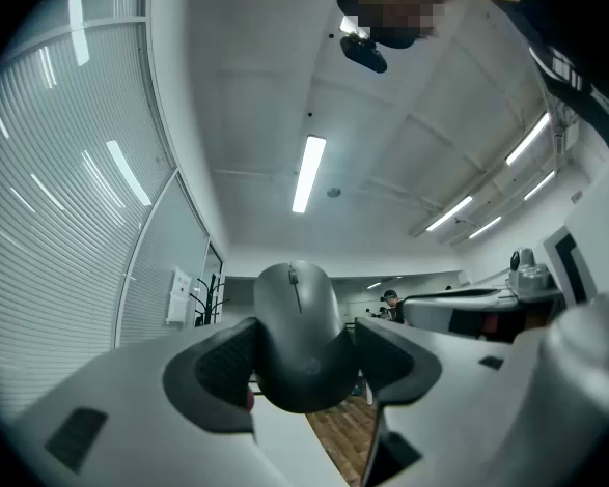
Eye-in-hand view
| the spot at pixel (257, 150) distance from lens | 2.144 m |
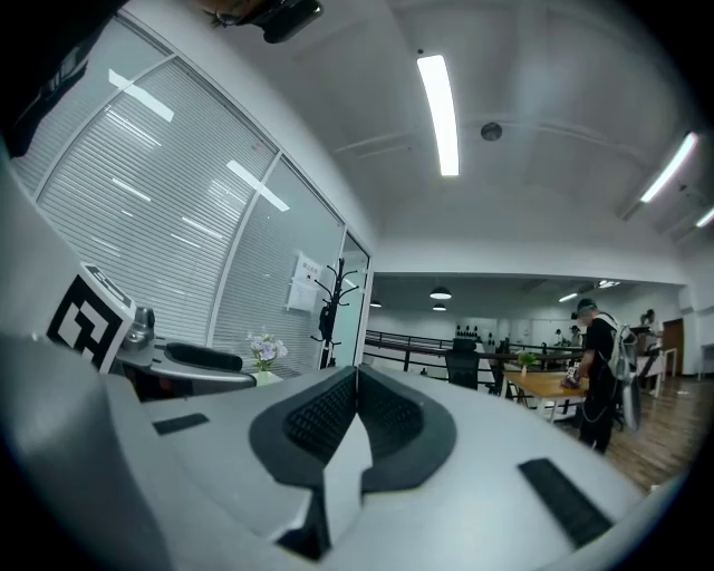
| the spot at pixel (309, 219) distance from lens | 1.437 m |
